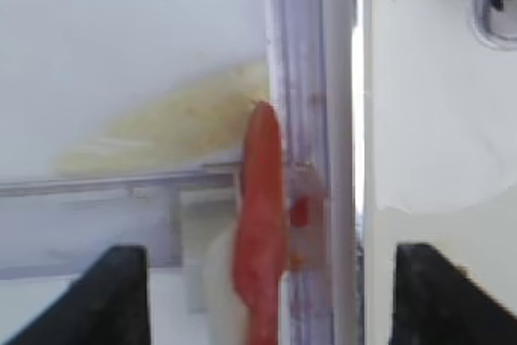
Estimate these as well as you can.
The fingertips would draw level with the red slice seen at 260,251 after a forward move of 6.8 cm.
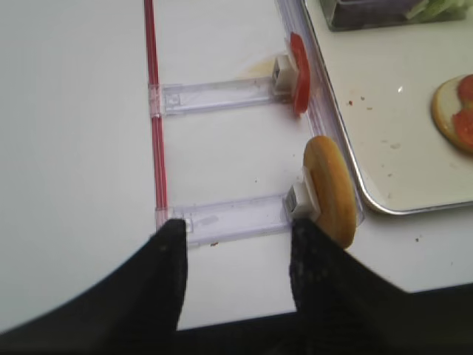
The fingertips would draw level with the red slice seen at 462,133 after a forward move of 24.5 cm.
